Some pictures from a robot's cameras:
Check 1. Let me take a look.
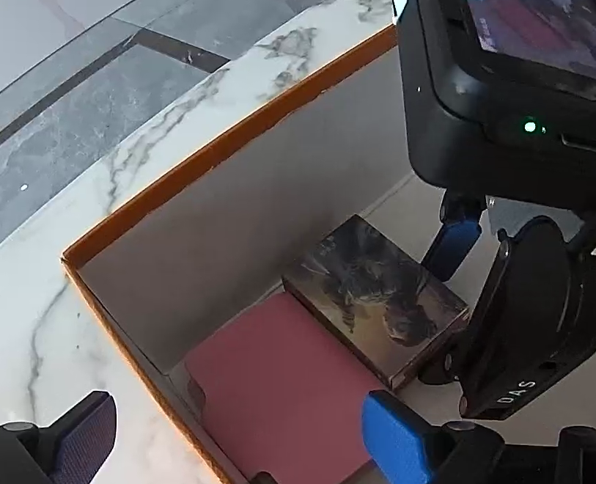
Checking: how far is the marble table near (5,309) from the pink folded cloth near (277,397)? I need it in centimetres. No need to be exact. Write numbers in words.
Twenty centimetres
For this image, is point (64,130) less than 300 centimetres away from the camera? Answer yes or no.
Yes
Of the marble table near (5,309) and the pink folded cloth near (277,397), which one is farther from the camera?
The marble table
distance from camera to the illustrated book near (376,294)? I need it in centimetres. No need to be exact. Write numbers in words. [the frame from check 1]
Twenty-six centimetres
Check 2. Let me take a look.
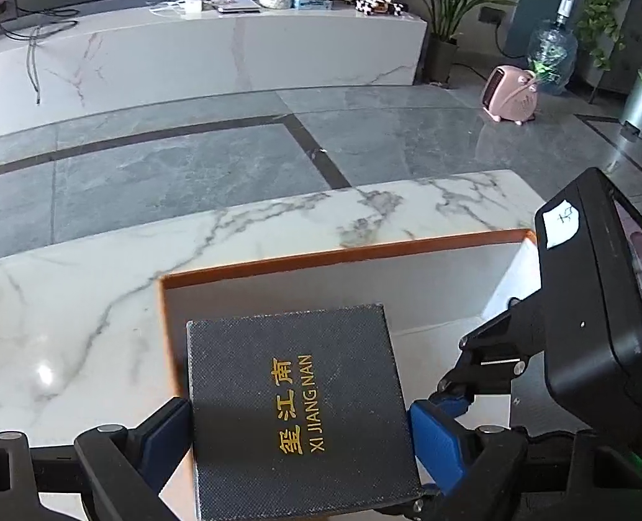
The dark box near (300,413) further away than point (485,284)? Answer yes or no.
No
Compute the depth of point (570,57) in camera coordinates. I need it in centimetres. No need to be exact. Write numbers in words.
Two hundred three centimetres
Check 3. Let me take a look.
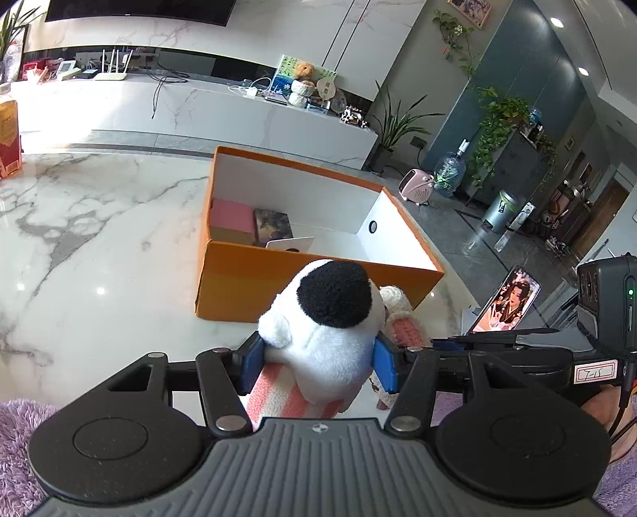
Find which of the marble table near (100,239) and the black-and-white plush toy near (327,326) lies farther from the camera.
The marble table
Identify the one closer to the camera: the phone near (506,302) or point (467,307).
The phone near (506,302)
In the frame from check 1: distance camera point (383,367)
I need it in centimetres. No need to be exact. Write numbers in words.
Twenty-four centimetres
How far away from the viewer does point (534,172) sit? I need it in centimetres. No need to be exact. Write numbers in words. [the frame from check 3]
Two hundred fifty-three centimetres
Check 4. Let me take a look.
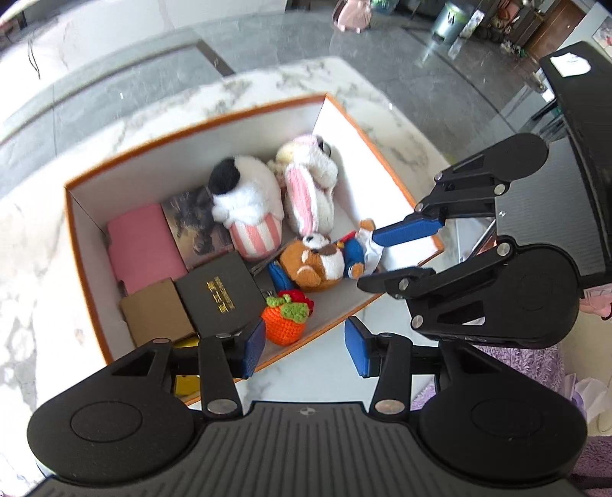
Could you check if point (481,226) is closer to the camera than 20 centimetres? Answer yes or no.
No
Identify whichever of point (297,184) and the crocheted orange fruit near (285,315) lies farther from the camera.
Point (297,184)
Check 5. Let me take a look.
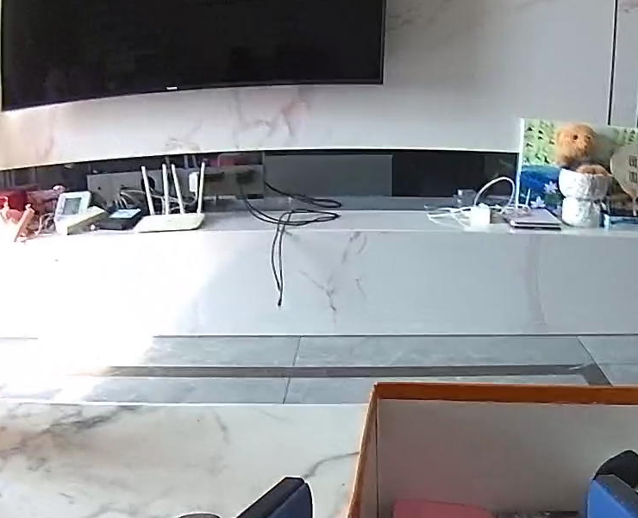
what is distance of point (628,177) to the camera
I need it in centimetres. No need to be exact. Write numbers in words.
One hundred seventy-two centimetres
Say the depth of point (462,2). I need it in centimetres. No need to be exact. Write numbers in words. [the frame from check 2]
One hundred sixty-seven centimetres
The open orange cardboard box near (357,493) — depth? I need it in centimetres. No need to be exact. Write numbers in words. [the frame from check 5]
Twenty-eight centimetres
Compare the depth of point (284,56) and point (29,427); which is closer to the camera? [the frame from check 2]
Point (29,427)
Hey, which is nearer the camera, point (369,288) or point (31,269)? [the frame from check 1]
Point (369,288)
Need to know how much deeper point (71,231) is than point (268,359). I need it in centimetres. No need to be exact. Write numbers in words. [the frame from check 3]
Eighteen centimetres
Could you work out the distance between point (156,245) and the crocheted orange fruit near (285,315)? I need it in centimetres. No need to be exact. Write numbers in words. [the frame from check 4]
Sixteen centimetres
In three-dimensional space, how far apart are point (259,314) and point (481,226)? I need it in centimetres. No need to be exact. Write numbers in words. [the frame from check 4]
Thirty-six centimetres
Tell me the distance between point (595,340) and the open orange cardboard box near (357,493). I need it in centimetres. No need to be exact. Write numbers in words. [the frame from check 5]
One hundred fifty-eight centimetres
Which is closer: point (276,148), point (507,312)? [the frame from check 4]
Point (507,312)
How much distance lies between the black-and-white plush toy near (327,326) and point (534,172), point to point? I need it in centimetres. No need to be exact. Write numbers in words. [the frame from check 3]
Three hundred fifty-three centimetres
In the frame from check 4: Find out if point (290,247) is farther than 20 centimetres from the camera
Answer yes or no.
Yes
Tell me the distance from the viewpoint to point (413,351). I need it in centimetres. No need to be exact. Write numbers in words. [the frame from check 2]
Thirty-eight centimetres
